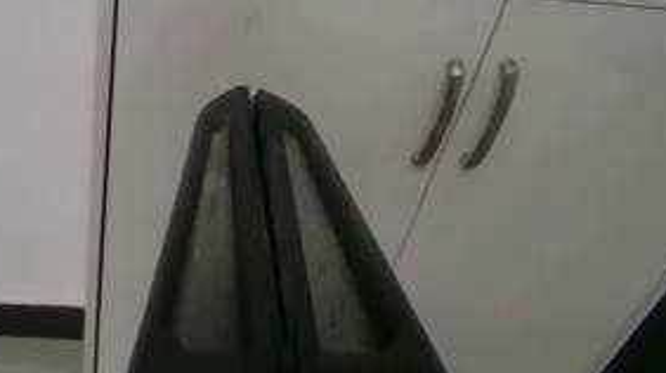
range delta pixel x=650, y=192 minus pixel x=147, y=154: 127 millimetres.
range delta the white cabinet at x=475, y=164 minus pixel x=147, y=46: 119 millimetres.
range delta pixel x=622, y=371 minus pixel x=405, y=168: 393 millimetres.
